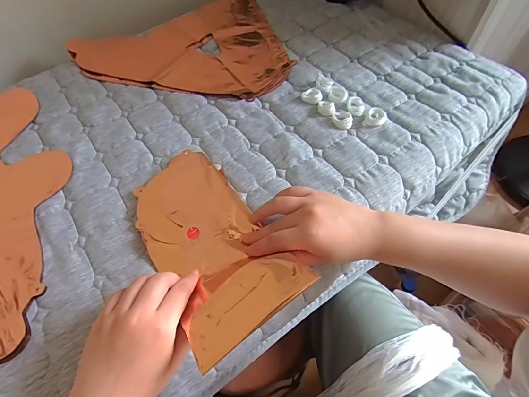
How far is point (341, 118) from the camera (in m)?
0.45
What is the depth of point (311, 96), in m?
0.48
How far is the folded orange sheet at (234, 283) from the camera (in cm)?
35.9
